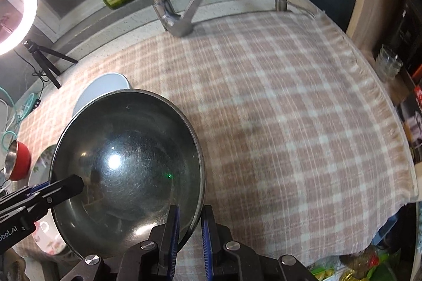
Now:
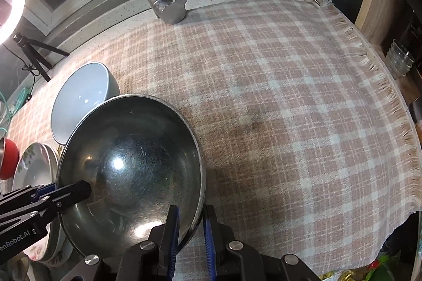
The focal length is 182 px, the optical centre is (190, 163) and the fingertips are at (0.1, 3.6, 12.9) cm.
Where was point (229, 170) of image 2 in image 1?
[234, 167]
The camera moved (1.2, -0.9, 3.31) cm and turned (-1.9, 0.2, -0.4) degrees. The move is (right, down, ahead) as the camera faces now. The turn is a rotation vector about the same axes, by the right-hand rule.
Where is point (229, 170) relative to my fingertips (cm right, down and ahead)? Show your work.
Match in image 1: (234, 167)
Lens distortion: small
Without the rotation = (234, 167) rotated by (1.9, -0.2, 0.4) degrees = (233, 161)
Shift in y = 161 - 170 = -9 px, too small to triangulate
Depth by eye ~ 17.5 cm
Right of the camera ~ 3.9 cm
Down from the camera ~ 0.7 cm
Offset = (right, down, depth) - fingertips = (3.9, 0.7, 17.5) - (0.1, 3.6, 12.9) = (3.8, -2.9, 4.6) cm
Would closing now pinch that exact spot? no
